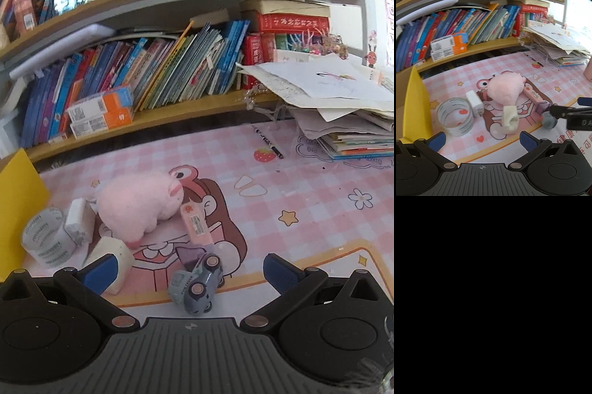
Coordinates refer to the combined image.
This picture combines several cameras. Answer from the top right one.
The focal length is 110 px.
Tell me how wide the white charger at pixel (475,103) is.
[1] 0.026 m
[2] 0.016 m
1
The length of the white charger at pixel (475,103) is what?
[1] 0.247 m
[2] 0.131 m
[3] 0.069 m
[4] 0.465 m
3
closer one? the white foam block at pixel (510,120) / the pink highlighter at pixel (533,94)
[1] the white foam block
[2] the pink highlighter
1
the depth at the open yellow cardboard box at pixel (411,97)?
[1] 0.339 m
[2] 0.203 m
2
